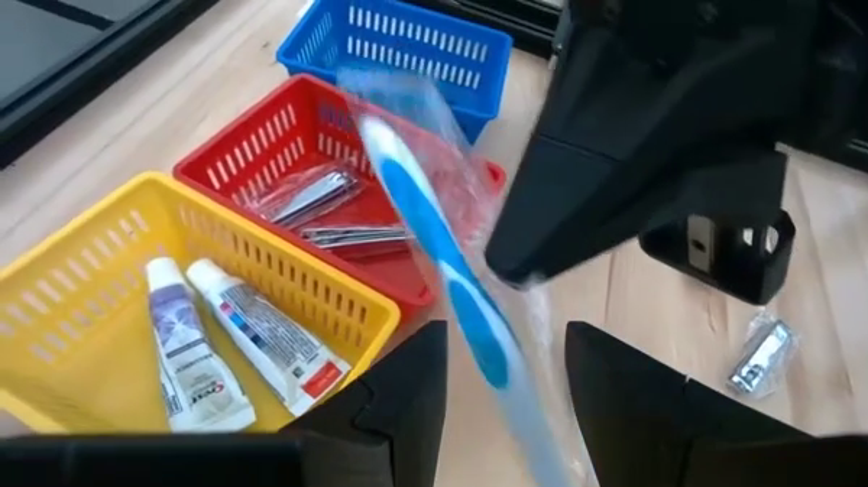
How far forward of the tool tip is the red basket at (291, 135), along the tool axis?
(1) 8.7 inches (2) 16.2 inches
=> 1
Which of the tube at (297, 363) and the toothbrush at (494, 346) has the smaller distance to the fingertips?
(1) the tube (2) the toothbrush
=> 2
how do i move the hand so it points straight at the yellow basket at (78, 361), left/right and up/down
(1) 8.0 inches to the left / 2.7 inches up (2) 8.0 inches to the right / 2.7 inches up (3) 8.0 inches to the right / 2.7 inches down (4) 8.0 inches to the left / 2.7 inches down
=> 4
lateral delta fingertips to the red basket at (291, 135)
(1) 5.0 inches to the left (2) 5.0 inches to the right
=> 1
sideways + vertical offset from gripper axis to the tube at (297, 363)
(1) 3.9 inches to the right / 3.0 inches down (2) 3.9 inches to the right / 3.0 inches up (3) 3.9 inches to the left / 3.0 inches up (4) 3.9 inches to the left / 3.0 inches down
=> 4
